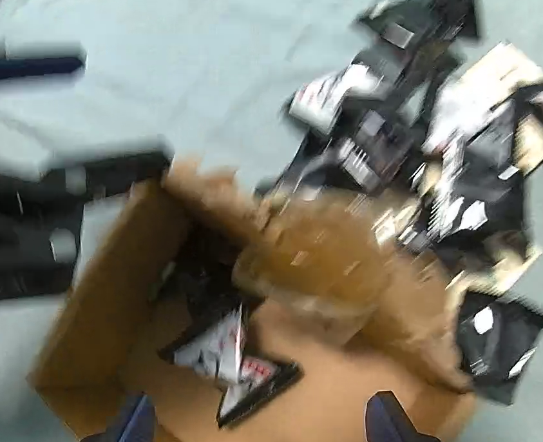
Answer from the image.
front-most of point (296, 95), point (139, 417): point (139, 417)
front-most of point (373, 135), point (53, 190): point (53, 190)
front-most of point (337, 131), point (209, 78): point (337, 131)
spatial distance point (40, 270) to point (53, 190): 2 cm
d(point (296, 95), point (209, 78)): 7 cm
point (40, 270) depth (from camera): 10 cm
